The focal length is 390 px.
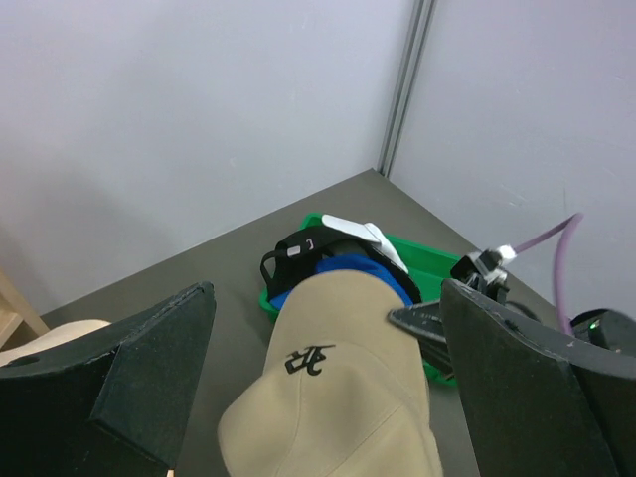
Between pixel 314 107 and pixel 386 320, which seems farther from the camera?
pixel 314 107

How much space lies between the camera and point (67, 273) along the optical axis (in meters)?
0.640

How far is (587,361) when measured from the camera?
0.236ft

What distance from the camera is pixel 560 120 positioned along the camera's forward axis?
65.7cm

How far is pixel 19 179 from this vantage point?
505 millimetres

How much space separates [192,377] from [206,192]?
63.4 cm

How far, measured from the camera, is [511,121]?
0.725 meters

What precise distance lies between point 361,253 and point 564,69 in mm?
447

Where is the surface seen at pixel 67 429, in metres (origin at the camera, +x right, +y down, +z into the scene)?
(-0.045, 0.033, 0.067)

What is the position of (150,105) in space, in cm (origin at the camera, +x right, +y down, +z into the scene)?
(-24.9, -19.2, 55.6)

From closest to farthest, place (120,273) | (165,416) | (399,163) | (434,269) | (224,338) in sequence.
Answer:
(165,416), (224,338), (120,273), (434,269), (399,163)

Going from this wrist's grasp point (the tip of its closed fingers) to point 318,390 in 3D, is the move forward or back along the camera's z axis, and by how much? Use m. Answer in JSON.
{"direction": "forward", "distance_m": 0.158}

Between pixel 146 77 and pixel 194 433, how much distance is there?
505mm

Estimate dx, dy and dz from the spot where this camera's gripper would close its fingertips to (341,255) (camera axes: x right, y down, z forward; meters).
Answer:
(0.030, 0.009, 0.509)

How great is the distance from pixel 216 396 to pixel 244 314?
0.489 feet

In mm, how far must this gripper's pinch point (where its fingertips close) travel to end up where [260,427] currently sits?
204

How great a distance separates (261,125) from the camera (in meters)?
0.709

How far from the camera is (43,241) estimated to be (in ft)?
1.900

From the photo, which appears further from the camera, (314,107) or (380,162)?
(380,162)

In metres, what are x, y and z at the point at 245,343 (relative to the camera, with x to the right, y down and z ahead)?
(-0.130, 0.176, 0.654)

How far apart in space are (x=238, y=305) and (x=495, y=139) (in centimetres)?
59.1

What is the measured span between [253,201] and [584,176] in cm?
61.7

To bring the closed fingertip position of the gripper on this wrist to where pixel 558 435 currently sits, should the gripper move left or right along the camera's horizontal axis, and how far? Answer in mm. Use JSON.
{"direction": "right", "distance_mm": 43}

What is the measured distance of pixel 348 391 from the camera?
0.975ft

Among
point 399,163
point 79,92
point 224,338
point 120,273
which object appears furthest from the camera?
point 399,163

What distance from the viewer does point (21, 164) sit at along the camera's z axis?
496mm
